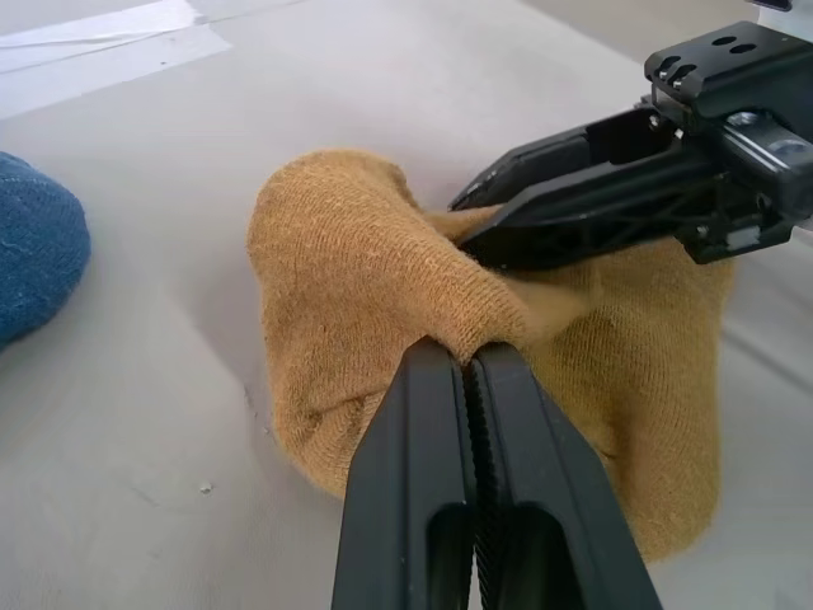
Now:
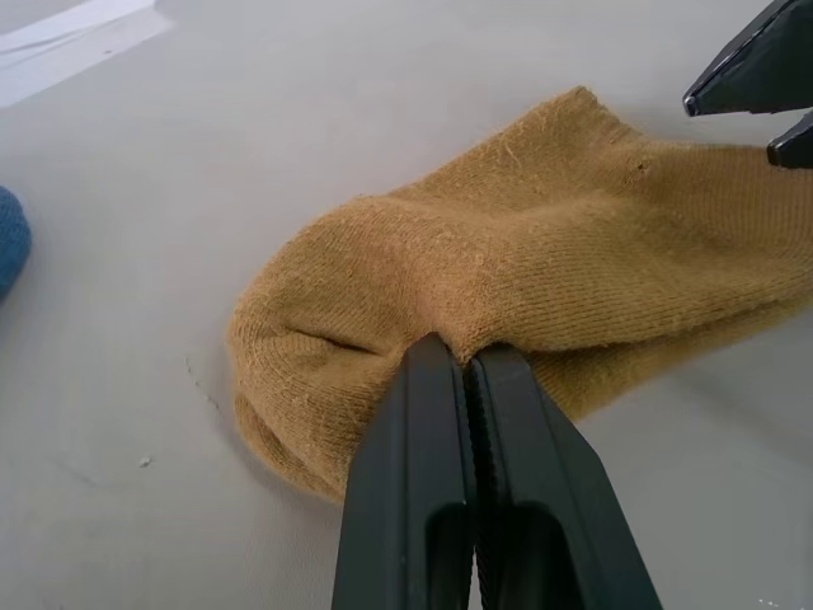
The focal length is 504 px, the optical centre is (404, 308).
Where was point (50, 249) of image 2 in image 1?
[108, 256]
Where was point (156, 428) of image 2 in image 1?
[219, 450]
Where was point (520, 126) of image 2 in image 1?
hidden
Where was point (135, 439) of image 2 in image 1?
[198, 458]
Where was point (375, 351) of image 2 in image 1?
hidden
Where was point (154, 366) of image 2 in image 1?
[215, 389]
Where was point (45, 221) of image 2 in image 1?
[102, 227]
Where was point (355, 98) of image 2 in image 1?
[400, 153]
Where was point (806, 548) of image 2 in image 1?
out of view
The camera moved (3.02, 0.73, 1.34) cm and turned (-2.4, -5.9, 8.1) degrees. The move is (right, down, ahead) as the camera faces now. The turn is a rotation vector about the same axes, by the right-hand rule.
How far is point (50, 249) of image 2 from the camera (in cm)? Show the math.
In image 1: (108, 256)
Lens distortion: small
Corrected for the turn = (108, 256) rotated by (2.4, 5.9, -8.1) degrees = (168, 275)
Parallax in x = 168 − 50 = 118 px
Pixels from centre = 168 − 404 = -236 px
Depth = (focal length × move right − pixels from centre × move ahead) ÷ parallax = (504 × 3.02 − (-236) × 1.34) ÷ 118 = (1522.08 − (-316.24)) ÷ 118 = 1838.32 ÷ 118 = 15.6 cm
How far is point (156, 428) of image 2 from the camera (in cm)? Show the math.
In image 1: (219, 450)
Lens distortion: small
Corrected for the turn = (219, 450) rotated by (2.4, 5.9, -8.1) degrees = (297, 444)
Parallax in x = 297 − 156 = 141 px
Pixels from centre = 297 − 404 = -107 px
Depth = (focal length × move right − pixels from centre × move ahead) ÷ parallax = (504 × 3.02 − (-107) × 1.34) ÷ 141 = (1522.08 − (-143.38)) ÷ 141 = 1665.46 ÷ 141 = 11.8 cm
